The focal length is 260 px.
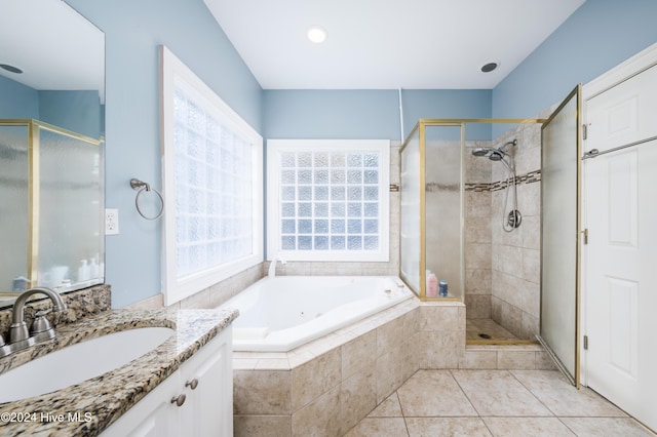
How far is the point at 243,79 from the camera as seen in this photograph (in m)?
2.39

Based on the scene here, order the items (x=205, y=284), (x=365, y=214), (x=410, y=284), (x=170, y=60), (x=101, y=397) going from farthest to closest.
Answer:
1. (x=365, y=214)
2. (x=410, y=284)
3. (x=205, y=284)
4. (x=170, y=60)
5. (x=101, y=397)

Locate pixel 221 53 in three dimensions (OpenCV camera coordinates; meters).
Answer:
(-0.81, -1.25, 1.98)

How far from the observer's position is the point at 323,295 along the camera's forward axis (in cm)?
267

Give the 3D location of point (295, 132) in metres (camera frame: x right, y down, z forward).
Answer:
(-0.37, -0.96, 2.92)

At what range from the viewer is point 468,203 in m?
2.85

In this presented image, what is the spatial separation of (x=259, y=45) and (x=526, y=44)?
7.39ft

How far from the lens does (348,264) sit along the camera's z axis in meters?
2.89

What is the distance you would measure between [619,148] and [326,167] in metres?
2.23

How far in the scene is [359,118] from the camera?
115 inches

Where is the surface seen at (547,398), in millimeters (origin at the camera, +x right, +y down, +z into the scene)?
(1448, 1191, 1730)

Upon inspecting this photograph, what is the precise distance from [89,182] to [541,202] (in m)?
2.86

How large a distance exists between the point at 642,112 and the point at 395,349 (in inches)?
79.1

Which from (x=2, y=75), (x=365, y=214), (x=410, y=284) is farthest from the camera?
(x=365, y=214)

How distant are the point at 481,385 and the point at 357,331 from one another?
1077 millimetres

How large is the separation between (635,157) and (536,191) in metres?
0.79

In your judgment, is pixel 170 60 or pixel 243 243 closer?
pixel 170 60

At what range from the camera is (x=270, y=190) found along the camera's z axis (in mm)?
2908

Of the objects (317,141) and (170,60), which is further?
(317,141)

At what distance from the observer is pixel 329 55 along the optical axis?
7.62ft

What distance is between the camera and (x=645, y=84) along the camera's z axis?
144cm

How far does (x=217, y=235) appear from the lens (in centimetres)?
208

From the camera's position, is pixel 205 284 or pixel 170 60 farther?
pixel 205 284
